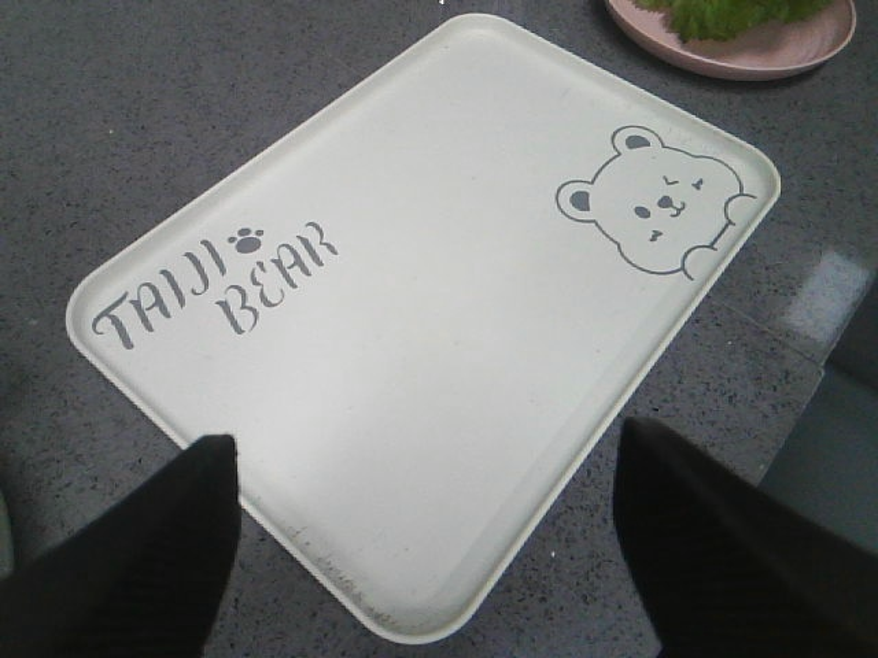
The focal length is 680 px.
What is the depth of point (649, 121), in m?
0.474
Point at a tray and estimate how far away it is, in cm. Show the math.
Position in the image: (419, 302)
Edges: (251, 162), (608, 422)
Size in the image = sqrt((608 - 251)^2 + (422 - 162)^2) = 442 px
Actual size: about 26.5 cm
Depth = focal length * actual size / size in the image = 680 * 26.5 / 442 = 40.8 cm
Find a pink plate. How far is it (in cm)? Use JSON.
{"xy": [773, 51], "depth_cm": 51.9}
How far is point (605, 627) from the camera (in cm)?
30.1
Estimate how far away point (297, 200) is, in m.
0.424
